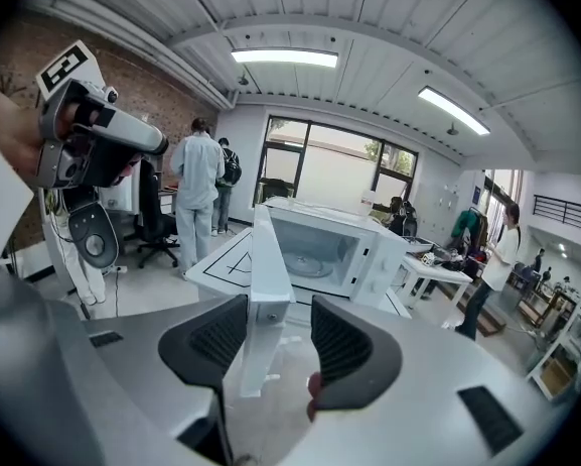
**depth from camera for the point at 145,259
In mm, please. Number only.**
1306

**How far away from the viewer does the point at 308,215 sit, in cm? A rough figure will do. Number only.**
45

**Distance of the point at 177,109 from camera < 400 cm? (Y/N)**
Y

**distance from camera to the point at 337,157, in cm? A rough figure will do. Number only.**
309

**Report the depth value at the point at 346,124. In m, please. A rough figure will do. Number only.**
2.66

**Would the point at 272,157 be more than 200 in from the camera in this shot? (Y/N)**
N

